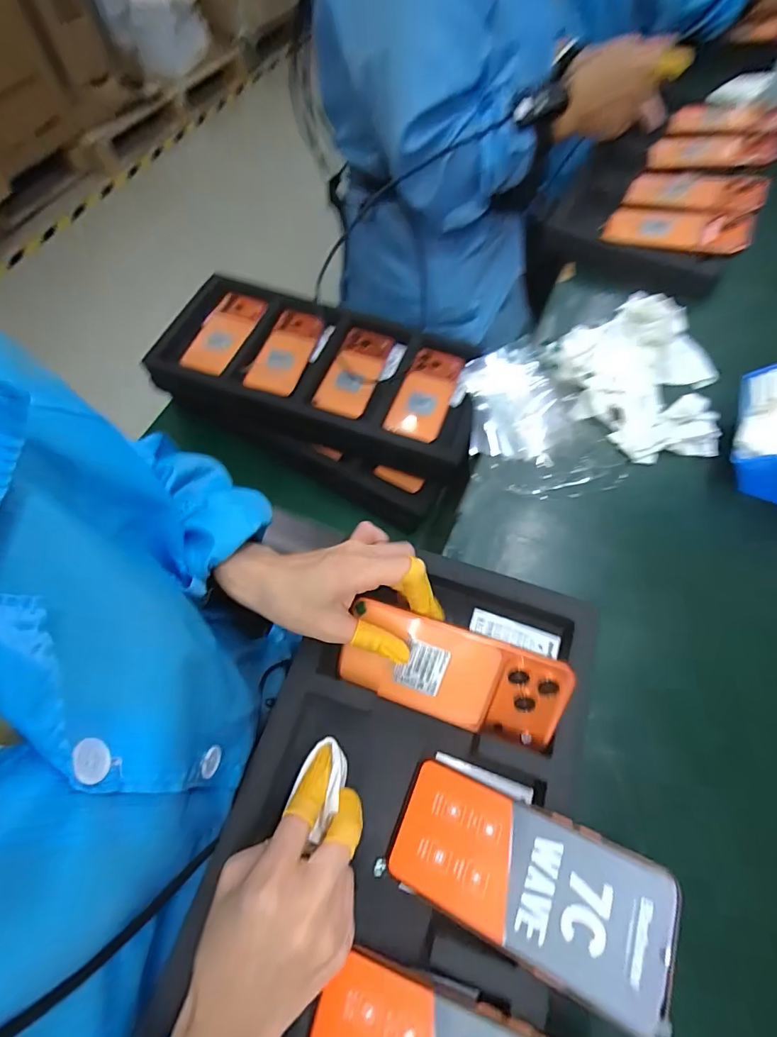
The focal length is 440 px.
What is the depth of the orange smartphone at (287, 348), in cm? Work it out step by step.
Edge pixels: (305, 313), (263, 391)
Actual span across the line of sight ≈ 13.7 cm
Span in the image = √((305 - 263)² + (391 - 313)²) = 89 px
Depth = focal length · actual span / span in the image = 440 · 13.7 / 89 = 67.7 cm
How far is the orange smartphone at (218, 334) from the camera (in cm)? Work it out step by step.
Edge pixels: (247, 296), (197, 371)
Actual span across the line of sight ≈ 14.0 cm
Span in the image = √((247 - 197)² + (371 - 296)²) = 90 px
Depth = focal length · actual span / span in the image = 440 · 14.0 / 90 = 68.4 cm
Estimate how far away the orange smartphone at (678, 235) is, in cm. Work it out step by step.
Edge pixels: (602, 228), (752, 237)
Actual span across the line of sight ≈ 19.6 cm
Span in the image = √((752 - 602)² + (237 - 228)²) = 150 px
Depth = focal length · actual span / span in the image = 440 · 19.6 / 150 = 57.5 cm
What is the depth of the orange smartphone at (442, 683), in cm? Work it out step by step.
Edge pixels: (342, 648), (560, 721)
Actual span across the line of sight ≈ 16.7 cm
Span in the image = √((560 - 342)² + (721 - 648)²) = 230 px
Depth = focal length · actual span / span in the image = 440 · 16.7 / 230 = 31.9 cm
